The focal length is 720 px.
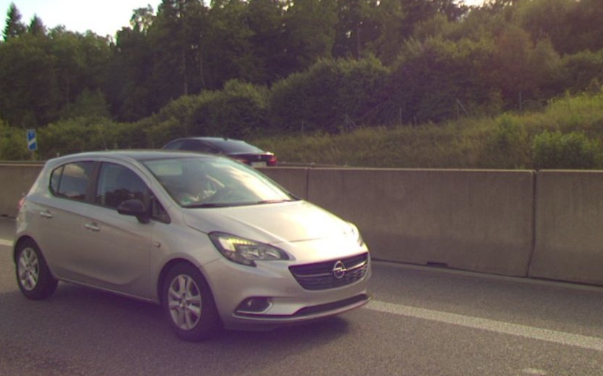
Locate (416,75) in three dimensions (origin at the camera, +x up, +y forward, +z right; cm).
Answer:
(691, 4463, 729)

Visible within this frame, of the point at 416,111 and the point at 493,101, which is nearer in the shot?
the point at 493,101

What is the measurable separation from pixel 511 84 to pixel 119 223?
38777mm

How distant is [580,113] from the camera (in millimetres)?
32901

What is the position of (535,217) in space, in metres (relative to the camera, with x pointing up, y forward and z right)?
(-0.31, 7.97, 2.62)

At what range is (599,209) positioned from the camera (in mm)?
7479

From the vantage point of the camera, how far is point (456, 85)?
4283cm

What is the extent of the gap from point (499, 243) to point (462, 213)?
58 cm

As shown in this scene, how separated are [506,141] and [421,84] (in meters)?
14.2

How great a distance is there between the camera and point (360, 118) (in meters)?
46.8

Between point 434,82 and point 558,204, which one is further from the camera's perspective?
point 434,82

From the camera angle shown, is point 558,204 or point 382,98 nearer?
point 558,204

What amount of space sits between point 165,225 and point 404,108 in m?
39.2

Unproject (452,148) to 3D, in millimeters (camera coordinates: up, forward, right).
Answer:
(1859, 33748, 7200)

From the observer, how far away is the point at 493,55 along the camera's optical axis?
140 feet

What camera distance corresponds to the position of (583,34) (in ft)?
191

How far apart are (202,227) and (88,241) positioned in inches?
52.3

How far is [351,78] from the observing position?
46.2 meters

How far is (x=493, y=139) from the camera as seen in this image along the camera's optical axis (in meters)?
32.6

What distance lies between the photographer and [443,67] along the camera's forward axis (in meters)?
43.9

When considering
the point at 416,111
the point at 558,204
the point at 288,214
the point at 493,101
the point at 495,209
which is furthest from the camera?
the point at 416,111

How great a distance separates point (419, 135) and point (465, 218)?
28217 mm

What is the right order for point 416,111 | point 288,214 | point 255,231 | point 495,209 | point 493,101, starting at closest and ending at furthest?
point 255,231, point 288,214, point 495,209, point 493,101, point 416,111
